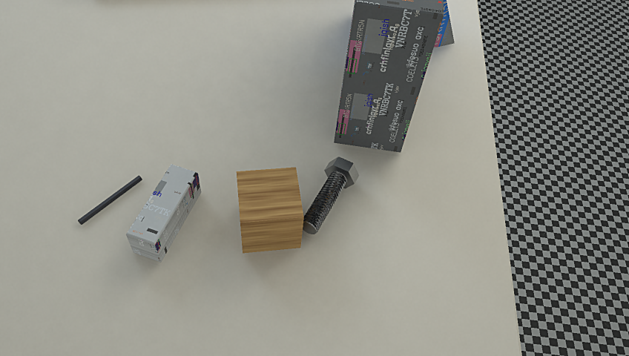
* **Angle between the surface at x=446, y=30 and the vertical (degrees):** 0°
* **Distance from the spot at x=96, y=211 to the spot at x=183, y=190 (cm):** 5.8 cm
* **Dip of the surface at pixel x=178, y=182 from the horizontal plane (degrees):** 0°
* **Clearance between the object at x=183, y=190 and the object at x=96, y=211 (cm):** 2.1 cm
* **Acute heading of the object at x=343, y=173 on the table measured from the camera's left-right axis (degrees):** 63°
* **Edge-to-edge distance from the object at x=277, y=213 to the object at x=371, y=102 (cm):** 5.5 cm
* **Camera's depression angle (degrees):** 54°
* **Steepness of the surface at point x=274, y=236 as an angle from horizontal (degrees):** 90°
